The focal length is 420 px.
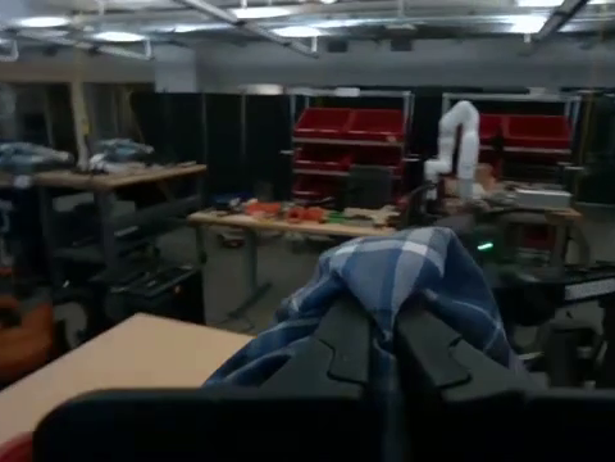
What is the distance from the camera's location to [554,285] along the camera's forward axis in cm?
44.3

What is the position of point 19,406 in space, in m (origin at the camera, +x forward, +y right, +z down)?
(0.980, -0.645, 0.395)

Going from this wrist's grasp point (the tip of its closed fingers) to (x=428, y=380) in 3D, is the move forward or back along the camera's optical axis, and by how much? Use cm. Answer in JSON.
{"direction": "back", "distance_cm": 4.5}

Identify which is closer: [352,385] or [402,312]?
[352,385]

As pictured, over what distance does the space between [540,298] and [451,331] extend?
0.415 metres

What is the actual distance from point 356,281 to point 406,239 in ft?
0.060

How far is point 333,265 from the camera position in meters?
0.105

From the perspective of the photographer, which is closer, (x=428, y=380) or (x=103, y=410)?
(x=103, y=410)

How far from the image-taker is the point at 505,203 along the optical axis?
2.614 meters

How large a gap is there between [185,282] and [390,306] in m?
2.928

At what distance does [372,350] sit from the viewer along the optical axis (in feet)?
0.249

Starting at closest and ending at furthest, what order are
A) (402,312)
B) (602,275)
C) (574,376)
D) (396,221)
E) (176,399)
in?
(176,399) < (402,312) < (574,376) < (602,275) < (396,221)

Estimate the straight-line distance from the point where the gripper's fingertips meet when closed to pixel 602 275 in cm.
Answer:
52.1

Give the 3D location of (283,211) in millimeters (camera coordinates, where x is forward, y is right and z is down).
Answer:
(3161, -171, -149)

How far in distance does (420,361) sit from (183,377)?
1.070 meters

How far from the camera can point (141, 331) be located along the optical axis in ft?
4.187

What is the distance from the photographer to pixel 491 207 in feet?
8.450

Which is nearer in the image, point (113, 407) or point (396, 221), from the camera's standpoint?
point (113, 407)

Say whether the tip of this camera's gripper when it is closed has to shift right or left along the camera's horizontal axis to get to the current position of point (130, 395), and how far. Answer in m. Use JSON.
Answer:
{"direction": "left", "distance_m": 0.035}

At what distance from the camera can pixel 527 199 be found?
2.619 m

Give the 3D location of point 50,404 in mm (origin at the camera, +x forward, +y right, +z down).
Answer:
(977, -577, 393)

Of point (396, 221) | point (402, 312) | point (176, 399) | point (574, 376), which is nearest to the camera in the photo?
point (176, 399)

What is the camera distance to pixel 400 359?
79 mm

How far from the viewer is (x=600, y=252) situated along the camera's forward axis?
416.8cm

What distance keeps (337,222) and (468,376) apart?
9.443 ft

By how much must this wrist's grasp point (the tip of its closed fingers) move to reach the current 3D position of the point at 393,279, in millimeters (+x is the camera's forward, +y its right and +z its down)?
(-13, 0, -9)
